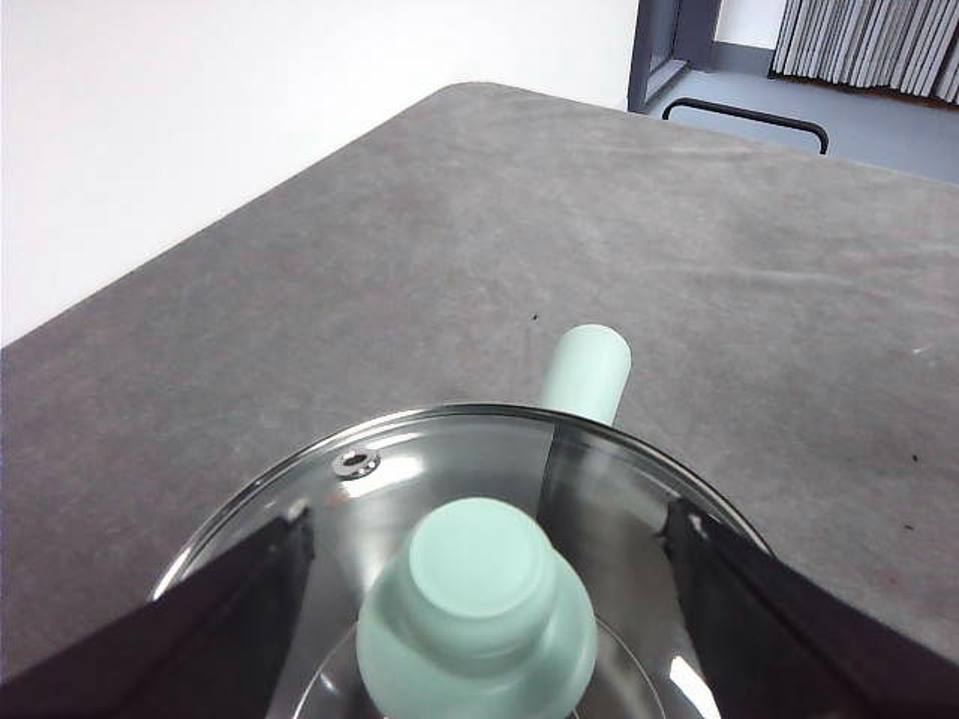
Input: Approach-axis distance from fingertips to the pot handle, please. Report lengths in centimetres. Number only.
Output: 14.1
Input: How far sideways must you move the gripper to be aligned with the pot handle, in centimetres? Number only. Positive means right.
Output: 3.8
